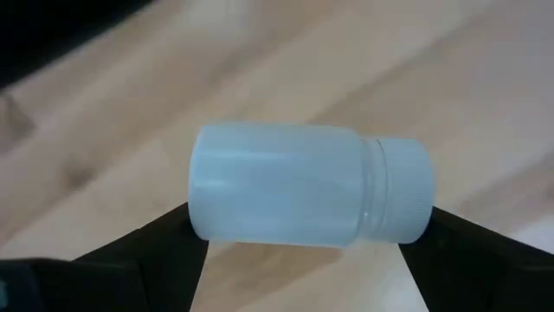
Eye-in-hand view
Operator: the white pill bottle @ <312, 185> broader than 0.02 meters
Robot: Yes
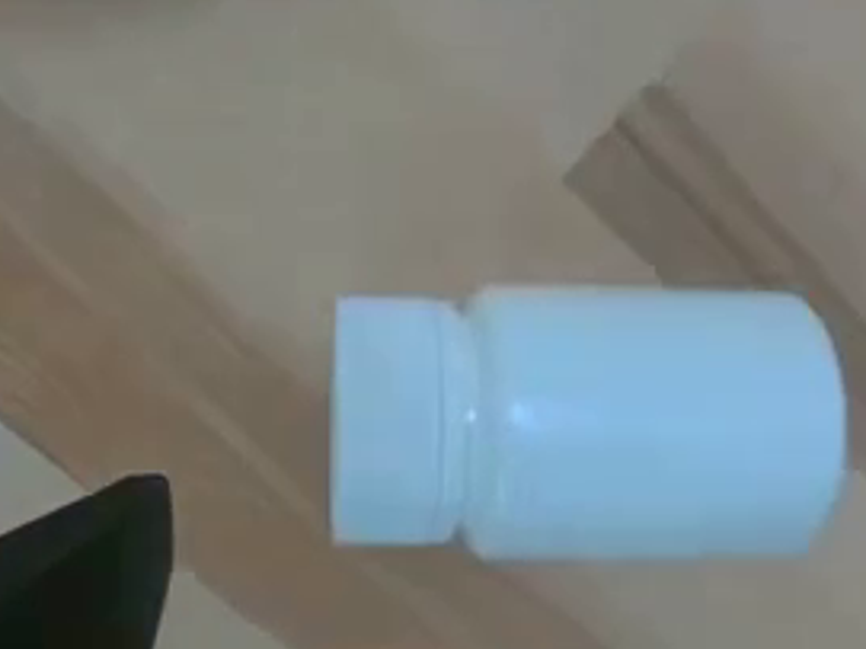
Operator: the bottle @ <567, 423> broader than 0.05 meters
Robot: No
